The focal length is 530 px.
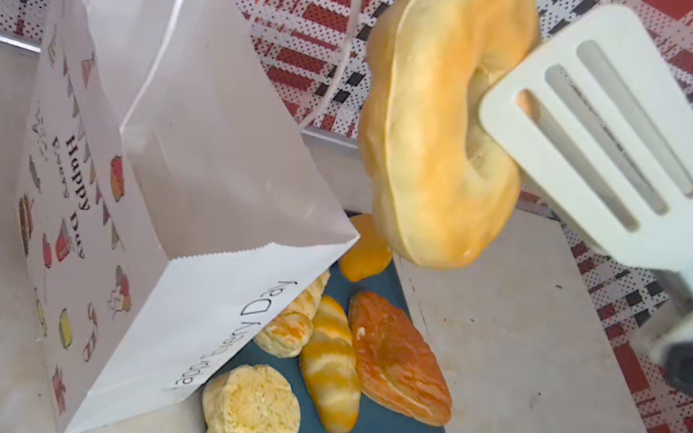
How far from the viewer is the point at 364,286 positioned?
656 millimetres

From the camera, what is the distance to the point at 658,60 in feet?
0.685

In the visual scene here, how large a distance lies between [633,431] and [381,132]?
2.542 feet

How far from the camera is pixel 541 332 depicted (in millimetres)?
803

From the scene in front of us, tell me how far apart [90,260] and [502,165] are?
216 millimetres

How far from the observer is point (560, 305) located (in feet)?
2.826

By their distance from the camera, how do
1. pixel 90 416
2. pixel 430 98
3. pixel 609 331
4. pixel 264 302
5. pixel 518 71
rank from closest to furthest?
pixel 430 98 < pixel 518 71 < pixel 264 302 < pixel 90 416 < pixel 609 331

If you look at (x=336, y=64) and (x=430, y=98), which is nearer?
(x=430, y=98)

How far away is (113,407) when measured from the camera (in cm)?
36.8

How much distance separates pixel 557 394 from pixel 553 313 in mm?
125

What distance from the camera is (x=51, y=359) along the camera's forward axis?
38.0 cm

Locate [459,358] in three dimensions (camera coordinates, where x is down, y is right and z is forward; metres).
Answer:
(0.160, 0.126, 0.687)

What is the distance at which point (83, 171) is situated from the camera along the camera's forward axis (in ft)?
0.939

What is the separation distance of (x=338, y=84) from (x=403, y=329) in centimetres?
34.4

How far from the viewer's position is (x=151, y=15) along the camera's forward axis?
0.353m

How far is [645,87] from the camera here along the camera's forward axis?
21.0 centimetres

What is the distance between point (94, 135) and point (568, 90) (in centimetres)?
21.5

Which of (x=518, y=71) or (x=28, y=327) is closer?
(x=518, y=71)

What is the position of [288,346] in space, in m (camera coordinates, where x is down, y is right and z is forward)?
(0.115, -0.058, 0.504)

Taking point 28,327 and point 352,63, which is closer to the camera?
point 28,327

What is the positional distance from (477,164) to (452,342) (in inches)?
20.28

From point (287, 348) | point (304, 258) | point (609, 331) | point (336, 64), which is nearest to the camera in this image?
point (304, 258)

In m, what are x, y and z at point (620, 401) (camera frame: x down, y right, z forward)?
(0.234, 0.351, 0.819)
